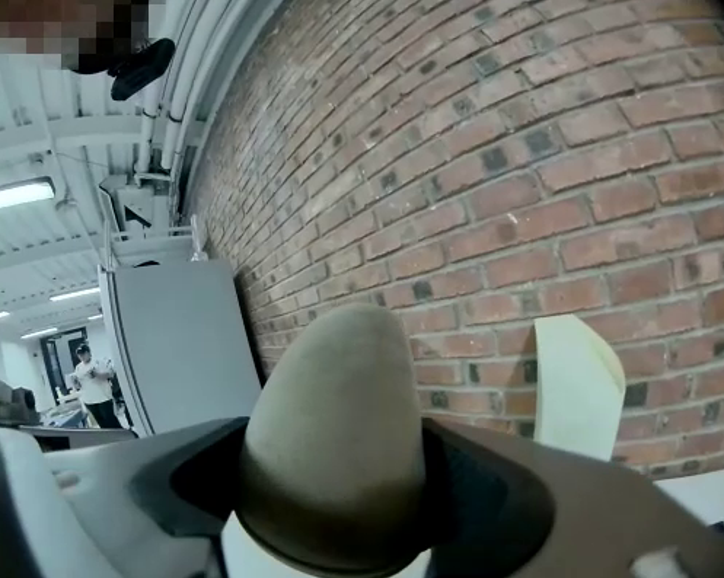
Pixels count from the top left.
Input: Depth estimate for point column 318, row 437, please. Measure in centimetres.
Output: About 6.4 centimetres
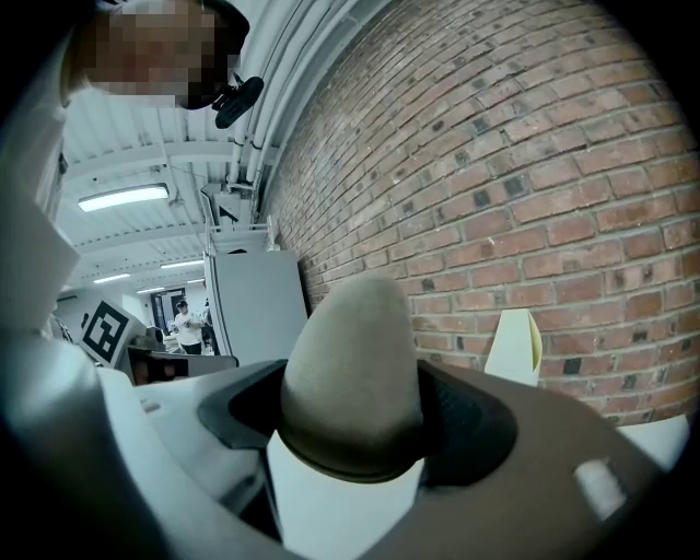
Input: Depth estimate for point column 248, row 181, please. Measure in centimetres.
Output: About 148.7 centimetres
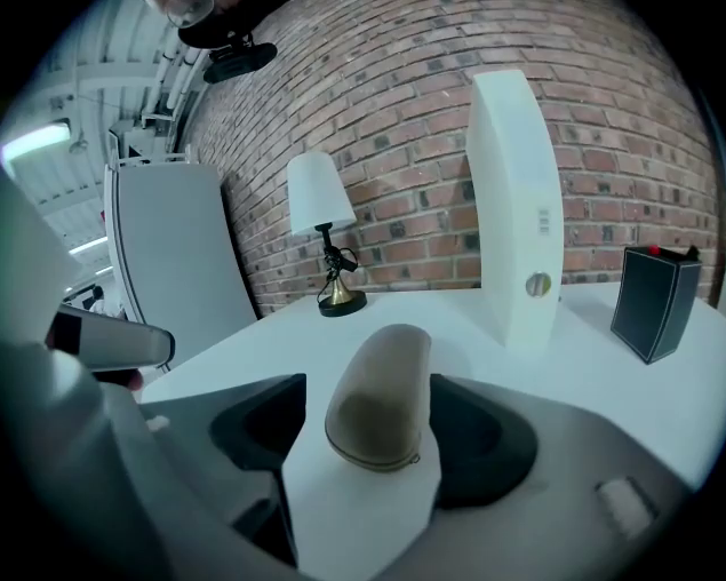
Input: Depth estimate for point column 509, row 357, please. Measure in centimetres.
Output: About 16.5 centimetres
